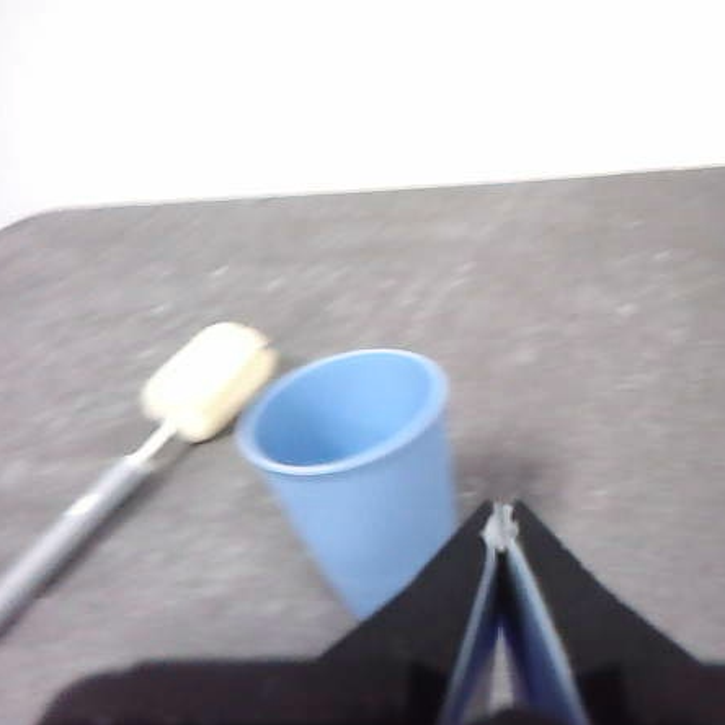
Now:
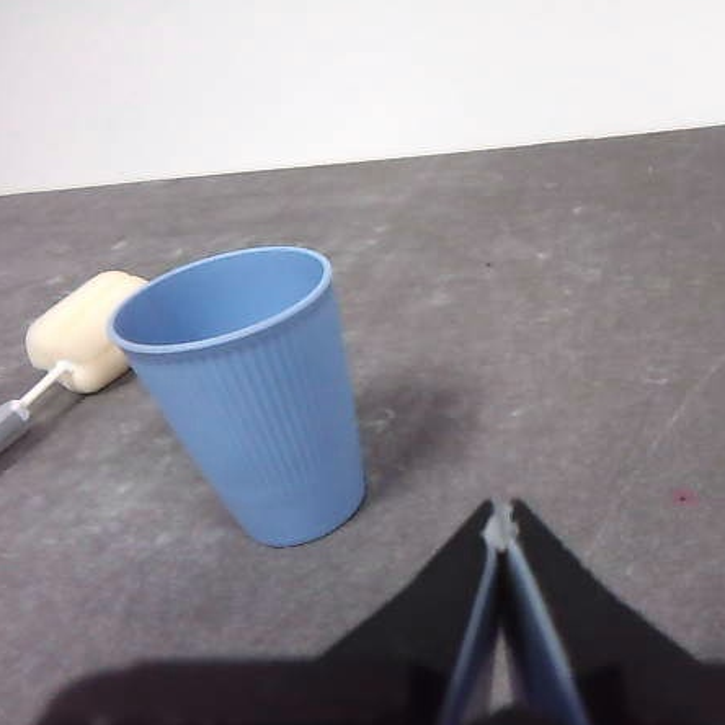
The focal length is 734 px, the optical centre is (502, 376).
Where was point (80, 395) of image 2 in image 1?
[193, 444]
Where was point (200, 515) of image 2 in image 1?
[305, 584]
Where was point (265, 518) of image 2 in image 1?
[370, 599]
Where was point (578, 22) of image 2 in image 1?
[666, 56]
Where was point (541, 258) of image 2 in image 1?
[626, 313]
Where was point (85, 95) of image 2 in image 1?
[186, 119]
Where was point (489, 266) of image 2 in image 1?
[571, 319]
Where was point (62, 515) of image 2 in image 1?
[186, 570]
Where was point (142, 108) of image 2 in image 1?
[239, 132]
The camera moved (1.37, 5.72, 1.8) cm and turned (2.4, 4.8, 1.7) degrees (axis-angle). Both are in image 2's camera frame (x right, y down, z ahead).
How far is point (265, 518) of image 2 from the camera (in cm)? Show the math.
In image 1: (370, 599)
Lens distortion: small
With the camera's turn undone = (370, 599) rotated by (-2.4, -4.8, -1.7) degrees = (310, 642)
Shift in y = 642 − 518 = 124 px
Pixels from centre = 642 − 376 = 266 px
Depth = (focal length × move down − pixels from centre × move ahead) ÷ shift = (734 × 5.72 − 266 × 1.8) ÷ 124 = (4198.48 − 478.8) ÷ 124 = 3719.68 ÷ 124 = 30.0 cm
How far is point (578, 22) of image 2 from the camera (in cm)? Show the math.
In image 1: (666, 56)
Lens distortion: small
With the camera's turn undone = (666, 56) rotated by (-2.4, -4.8, -1.7) degrees = (591, 93)
Shift in y = 93 − 22 = 71 px
Pixels from centre = 93 − 376 = -283 px
Depth = (focal length × move down − pixels from centre × move ahead) ÷ shift = (734 × 5.72 − (-283) × 1.8) ÷ 71 = (4198.48 − (-509.4)) ÷ 71 = 4707.88 ÷ 71 = 66.3 cm
